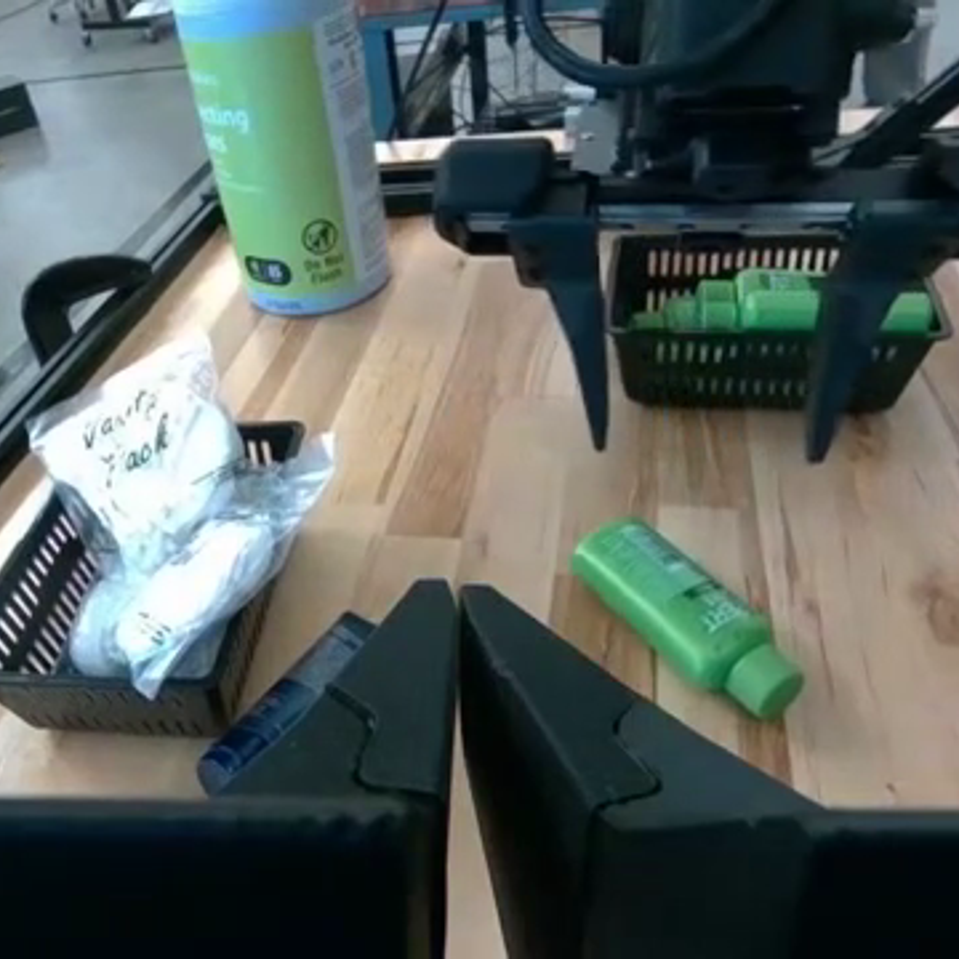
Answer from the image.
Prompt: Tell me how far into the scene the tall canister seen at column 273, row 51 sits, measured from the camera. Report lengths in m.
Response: 0.502 metres

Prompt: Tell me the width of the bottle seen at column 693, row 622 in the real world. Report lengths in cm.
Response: 3.6 centimetres

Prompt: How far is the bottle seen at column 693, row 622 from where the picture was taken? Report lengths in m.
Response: 0.326 metres

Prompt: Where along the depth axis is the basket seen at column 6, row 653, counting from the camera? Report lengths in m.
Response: 0.356 metres

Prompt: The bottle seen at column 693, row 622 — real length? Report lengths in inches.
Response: 3.9 inches

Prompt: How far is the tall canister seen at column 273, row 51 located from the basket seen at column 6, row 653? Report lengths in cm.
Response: 36.7 centimetres

